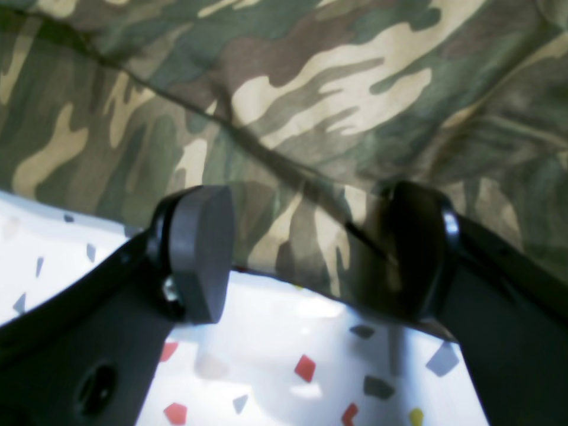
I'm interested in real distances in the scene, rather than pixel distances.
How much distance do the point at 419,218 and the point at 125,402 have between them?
0.083 metres

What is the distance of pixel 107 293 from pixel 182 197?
0.029 metres

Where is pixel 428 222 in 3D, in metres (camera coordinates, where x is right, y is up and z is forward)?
(0.037, -0.002, 0.081)

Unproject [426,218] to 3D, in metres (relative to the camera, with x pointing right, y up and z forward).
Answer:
(0.037, -0.001, 0.081)

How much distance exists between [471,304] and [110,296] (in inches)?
3.05

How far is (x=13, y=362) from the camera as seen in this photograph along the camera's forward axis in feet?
0.164

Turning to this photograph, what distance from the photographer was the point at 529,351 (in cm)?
5.7

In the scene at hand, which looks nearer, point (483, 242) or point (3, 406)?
point (3, 406)

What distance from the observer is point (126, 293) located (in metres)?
0.071

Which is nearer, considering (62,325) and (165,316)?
(62,325)

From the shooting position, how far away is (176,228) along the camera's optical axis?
3.09 inches

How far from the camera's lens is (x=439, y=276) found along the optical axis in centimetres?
7.8

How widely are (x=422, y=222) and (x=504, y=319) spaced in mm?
30

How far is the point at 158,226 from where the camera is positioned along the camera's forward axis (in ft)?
0.264

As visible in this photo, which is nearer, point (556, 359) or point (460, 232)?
point (556, 359)

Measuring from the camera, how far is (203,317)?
89mm

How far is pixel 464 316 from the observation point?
0.245ft
